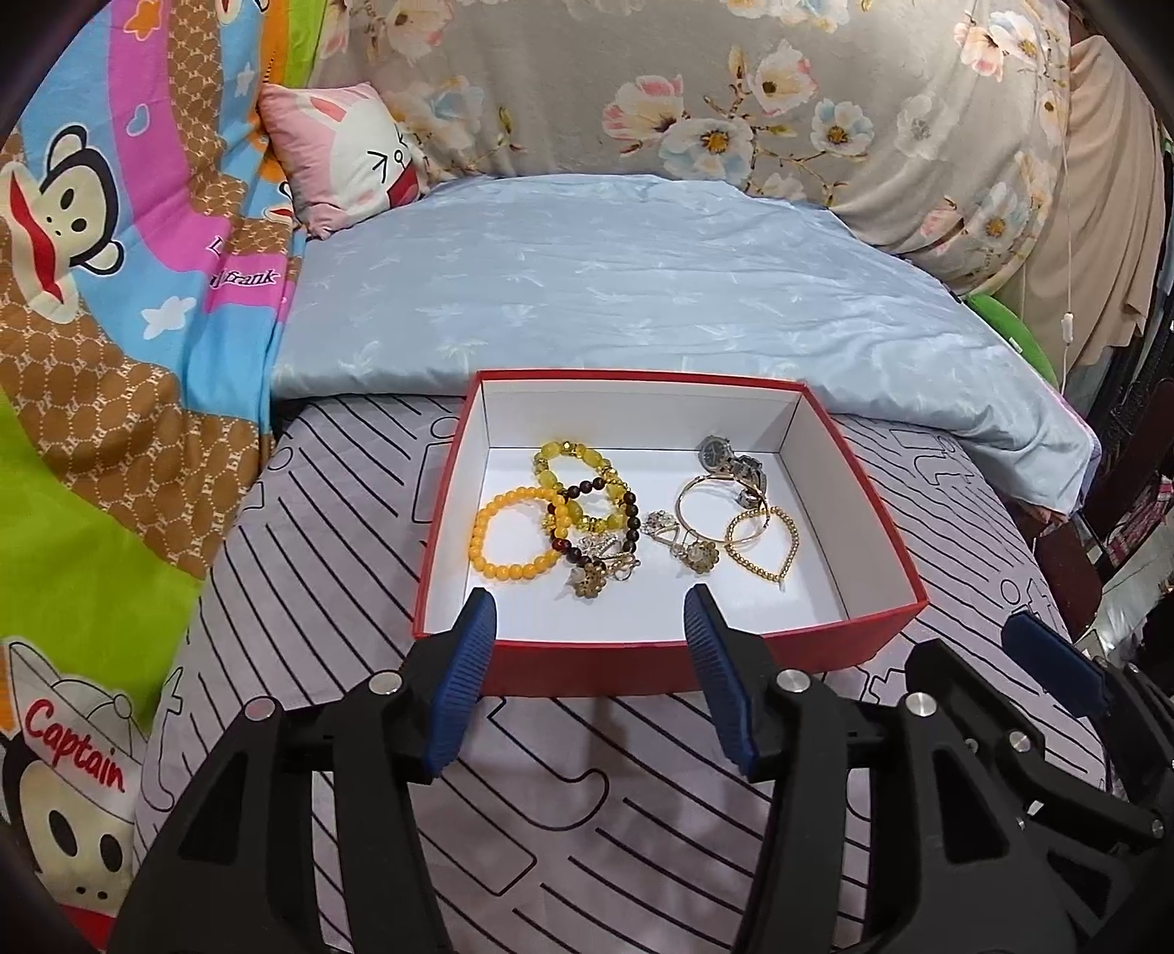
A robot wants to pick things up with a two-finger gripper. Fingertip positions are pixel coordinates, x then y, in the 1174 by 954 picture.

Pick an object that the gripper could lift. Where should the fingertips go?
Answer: [[659, 580], [736, 536]]

